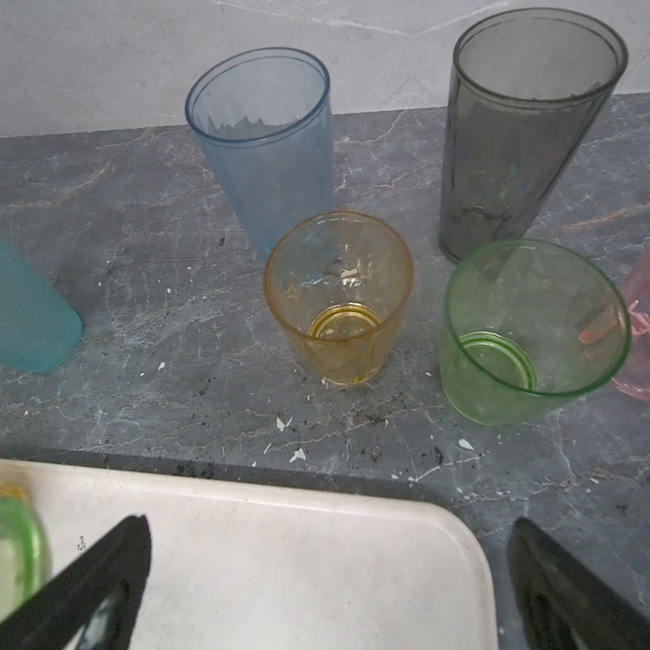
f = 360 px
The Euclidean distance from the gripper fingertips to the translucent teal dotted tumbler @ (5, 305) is 277 millimetres.
